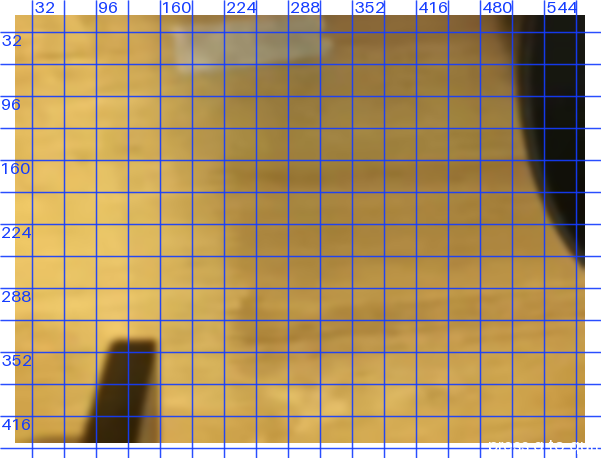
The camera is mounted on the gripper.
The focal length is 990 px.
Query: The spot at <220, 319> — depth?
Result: 12.1 inches.
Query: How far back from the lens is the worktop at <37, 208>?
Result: 11.3 inches.
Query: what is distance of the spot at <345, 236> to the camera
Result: 11.6 inches.
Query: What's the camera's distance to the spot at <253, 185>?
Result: 11.3 inches.
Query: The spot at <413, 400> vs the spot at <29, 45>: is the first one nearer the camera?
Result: No.
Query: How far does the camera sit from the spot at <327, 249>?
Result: 11.7 inches.
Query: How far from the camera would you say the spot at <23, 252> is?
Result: 11.6 inches.
